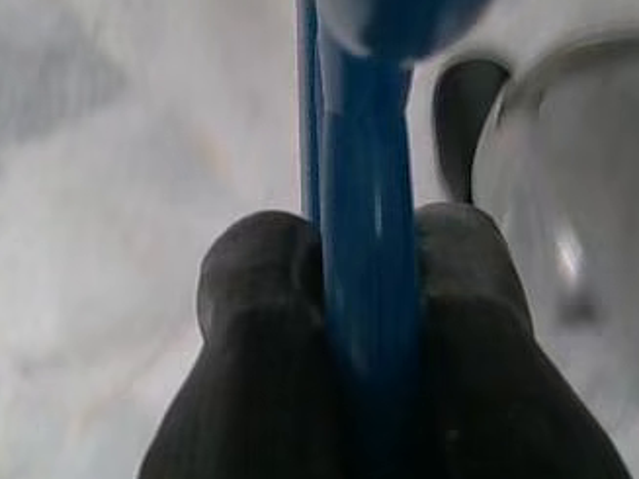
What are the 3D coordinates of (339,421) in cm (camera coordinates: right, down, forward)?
(0.2, 1.6, 6.8)

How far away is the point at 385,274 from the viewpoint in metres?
0.071

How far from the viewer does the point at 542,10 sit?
55.6cm

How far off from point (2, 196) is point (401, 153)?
1.956 feet

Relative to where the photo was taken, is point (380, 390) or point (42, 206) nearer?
point (380, 390)

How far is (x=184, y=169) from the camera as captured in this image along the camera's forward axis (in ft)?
1.954

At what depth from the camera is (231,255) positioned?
8.5 cm

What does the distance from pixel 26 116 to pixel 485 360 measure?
588 millimetres

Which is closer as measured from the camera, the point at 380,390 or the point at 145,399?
the point at 380,390

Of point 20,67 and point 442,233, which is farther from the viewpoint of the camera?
point 20,67

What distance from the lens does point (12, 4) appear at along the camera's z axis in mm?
577

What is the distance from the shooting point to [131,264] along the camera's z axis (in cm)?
61.4

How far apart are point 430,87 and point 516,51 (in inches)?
2.57

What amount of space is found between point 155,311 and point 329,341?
22.27 inches

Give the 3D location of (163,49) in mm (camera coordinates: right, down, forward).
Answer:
(-116, -141, 577)

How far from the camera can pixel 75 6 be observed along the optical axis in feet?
1.886

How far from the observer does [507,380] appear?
6.7 centimetres
